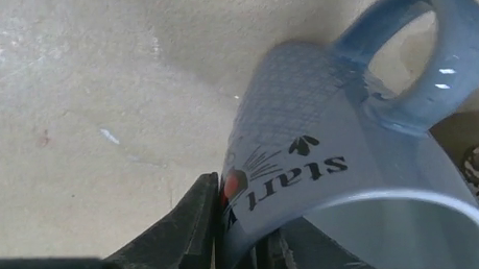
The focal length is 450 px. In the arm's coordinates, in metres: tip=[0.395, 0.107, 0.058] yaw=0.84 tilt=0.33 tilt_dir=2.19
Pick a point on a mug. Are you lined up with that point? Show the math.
Mug: pixel (337, 163)
Where the gripper would land: (234, 208)
Offset right in the picture ≈ 0.021 m
Offset up in the picture ≈ 0.039 m
Picture right, in the arm's axes = (cos(yaw), sin(yaw)) = (cos(0.84), sin(0.84)) = (0.667, 0.745)
Picture up, in the arm's axes = (-sin(yaw), cos(yaw)) = (-0.745, 0.667)
Move = offset right × picture right + offset up × picture up = 0.021 × (0.667, 0.745) + 0.039 × (-0.745, 0.667) = (-0.015, 0.042) m
Target = tip + move = (0.395, 0.107) + (-0.015, 0.042) = (0.380, 0.149) m
Length of the move = √((-0.015)² + 0.042²) = 0.045 m
Lined up (within 0.02 m)? 0.045 ≥ 0.02, so no
